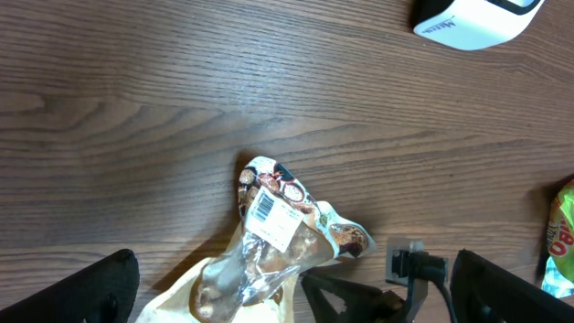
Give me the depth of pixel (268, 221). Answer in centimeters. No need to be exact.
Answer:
26
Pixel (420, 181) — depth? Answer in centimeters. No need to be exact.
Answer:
35
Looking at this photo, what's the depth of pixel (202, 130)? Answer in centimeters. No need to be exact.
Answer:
26
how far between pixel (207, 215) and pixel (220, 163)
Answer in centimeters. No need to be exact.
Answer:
5
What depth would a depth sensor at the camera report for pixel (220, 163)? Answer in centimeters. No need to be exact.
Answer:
27
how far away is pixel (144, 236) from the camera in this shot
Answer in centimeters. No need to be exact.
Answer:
27
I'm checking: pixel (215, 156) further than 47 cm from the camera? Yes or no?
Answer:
No.
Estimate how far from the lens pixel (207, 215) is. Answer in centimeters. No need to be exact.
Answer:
28
